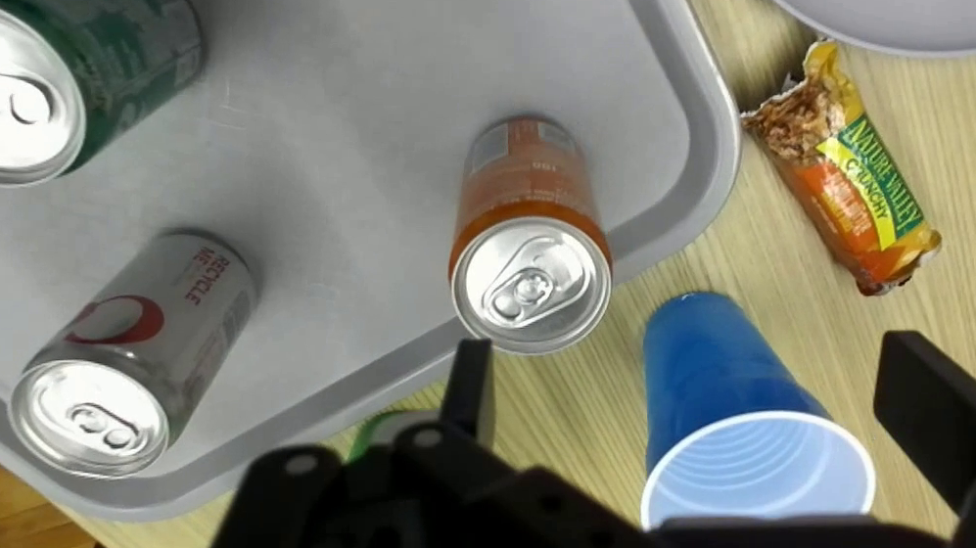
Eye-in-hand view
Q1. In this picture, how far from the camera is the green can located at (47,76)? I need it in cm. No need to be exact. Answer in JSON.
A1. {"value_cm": 20}

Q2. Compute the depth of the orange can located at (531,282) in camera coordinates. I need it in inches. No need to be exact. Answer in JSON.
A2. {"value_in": 9}

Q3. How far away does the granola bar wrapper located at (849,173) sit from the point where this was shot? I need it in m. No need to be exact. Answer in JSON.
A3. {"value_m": 0.31}

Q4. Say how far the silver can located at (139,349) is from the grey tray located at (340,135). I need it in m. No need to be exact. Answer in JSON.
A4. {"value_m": 0.12}

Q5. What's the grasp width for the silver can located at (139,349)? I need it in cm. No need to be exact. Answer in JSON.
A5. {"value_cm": 6}

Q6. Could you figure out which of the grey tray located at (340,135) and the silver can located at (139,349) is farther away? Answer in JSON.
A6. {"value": "grey tray"}

